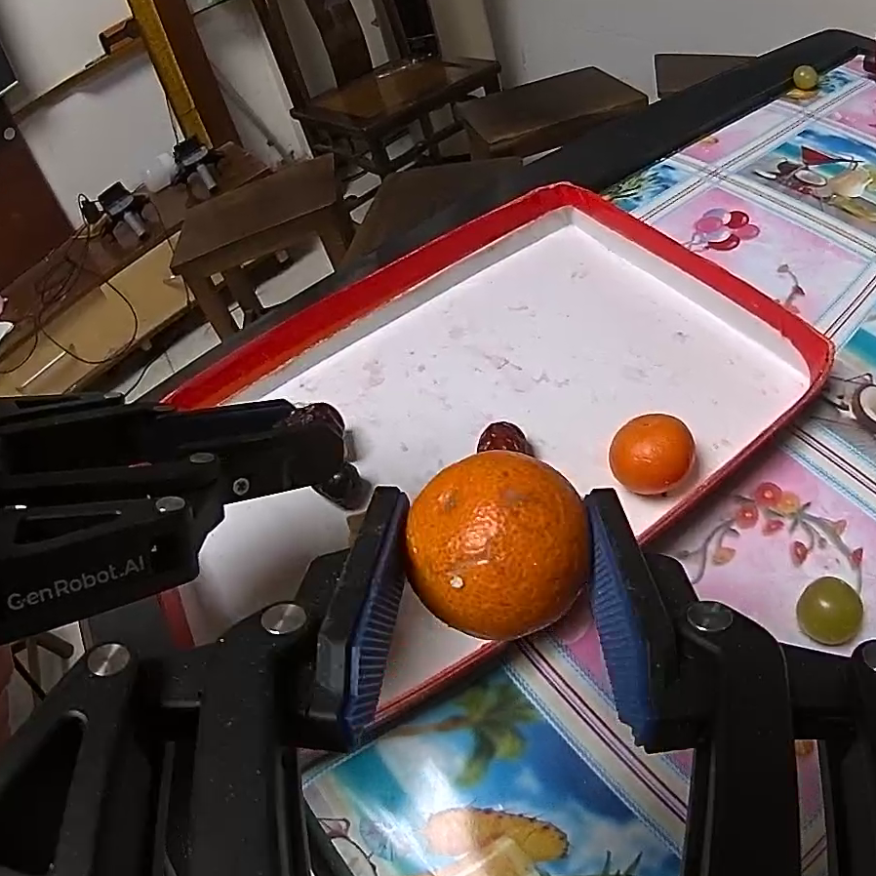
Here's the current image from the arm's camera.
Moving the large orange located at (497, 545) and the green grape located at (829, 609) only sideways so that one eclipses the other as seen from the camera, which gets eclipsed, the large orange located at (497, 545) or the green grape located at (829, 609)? the green grape
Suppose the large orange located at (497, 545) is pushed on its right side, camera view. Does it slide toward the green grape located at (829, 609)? no
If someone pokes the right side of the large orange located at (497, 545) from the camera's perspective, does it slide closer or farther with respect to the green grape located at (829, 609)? farther
